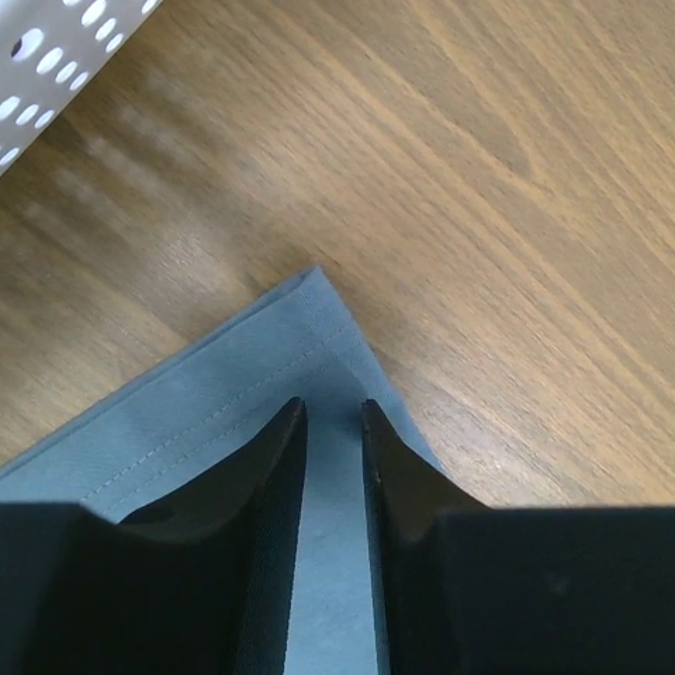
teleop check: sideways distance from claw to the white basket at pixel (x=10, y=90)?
Around 0.050 m to the left.
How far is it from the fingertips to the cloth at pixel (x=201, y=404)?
roughly 0.035 m
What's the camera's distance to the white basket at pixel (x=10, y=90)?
0.089 m.
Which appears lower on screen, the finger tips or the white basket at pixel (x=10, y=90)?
The finger tips are lower in the image.
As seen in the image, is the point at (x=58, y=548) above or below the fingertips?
In the image, the point at (x=58, y=548) is below the fingertips.
